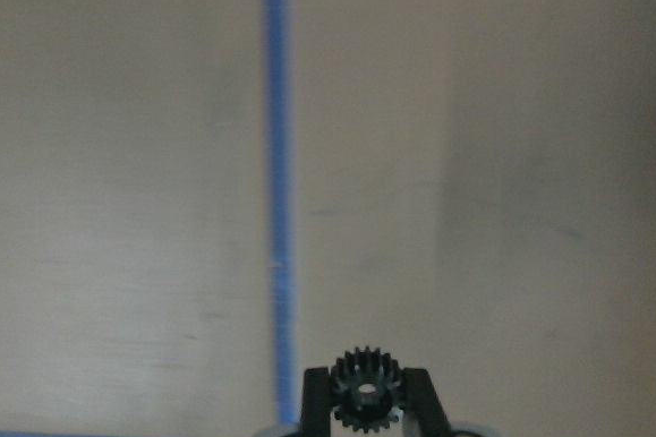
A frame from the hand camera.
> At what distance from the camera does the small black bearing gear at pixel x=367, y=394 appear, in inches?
5.9 inches
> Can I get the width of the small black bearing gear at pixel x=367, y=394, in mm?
19 millimetres
